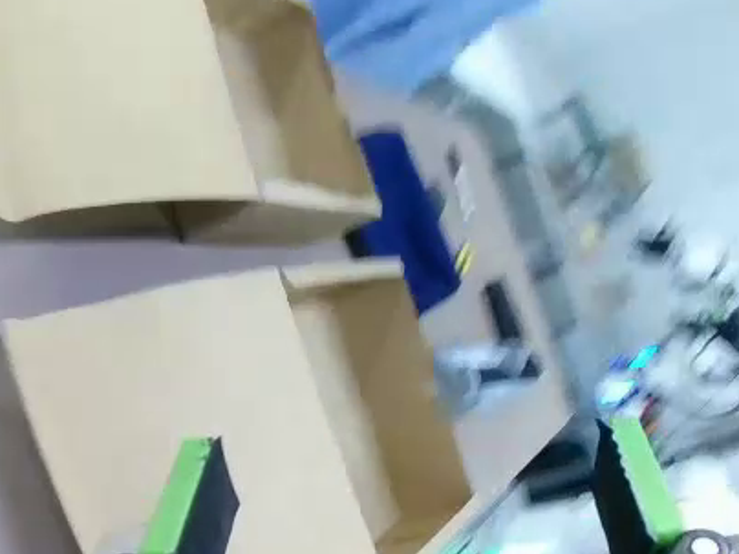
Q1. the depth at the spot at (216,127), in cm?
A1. Estimated at 43.6 cm.

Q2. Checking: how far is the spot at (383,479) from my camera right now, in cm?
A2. Roughly 60.3 cm from the viewpoint.

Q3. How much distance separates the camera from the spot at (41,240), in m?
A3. 0.384 m from the camera.

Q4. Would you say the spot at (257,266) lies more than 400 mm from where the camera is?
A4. Yep.

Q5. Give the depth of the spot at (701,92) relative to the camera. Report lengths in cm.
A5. About 316.5 cm from the camera.

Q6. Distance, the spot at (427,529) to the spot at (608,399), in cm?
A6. Roughly 162.5 cm in a straight line.

